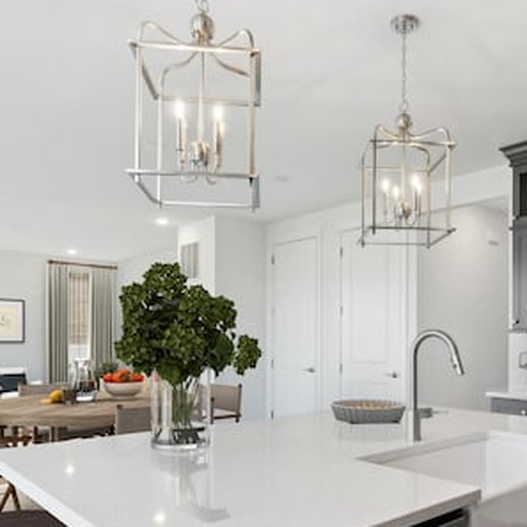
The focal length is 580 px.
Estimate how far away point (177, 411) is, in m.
1.648
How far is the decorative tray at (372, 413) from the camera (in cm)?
219.9
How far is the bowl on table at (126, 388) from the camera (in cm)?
442.6
